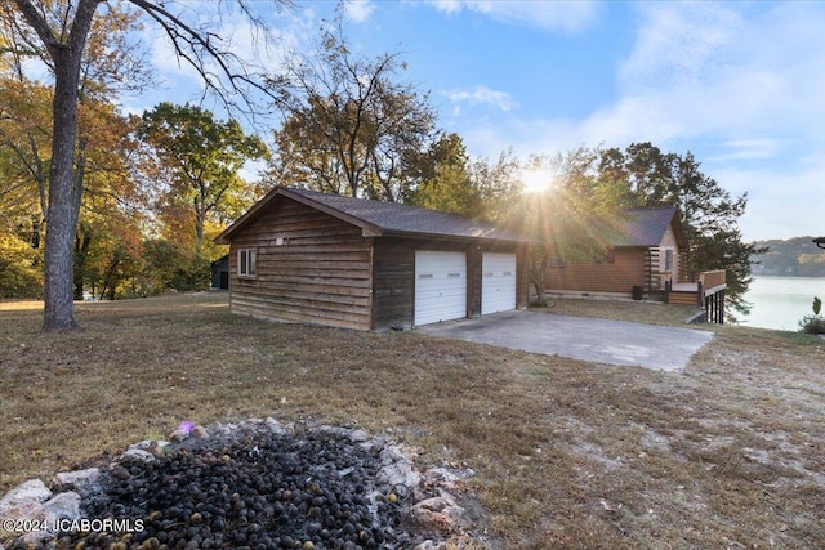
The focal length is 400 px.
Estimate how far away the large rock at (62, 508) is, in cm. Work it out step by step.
Edges: (42, 506), (80, 506)
True span ~ 20.2 cm
Apparent span = 80 - 42 = 38 px
Distance = focal length * true span / apparent span = 400 * 20.2 / 38 = 212.6 cm
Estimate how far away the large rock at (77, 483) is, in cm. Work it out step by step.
Edges: (51, 485), (101, 477)
True span ~ 31.1 cm
Apparent span = sqrt((101 - 51)**2 + (485 - 477)**2) = 51 px
Distance = focal length * true span / apparent span = 400 * 31.1 / 51 = 243.9 cm
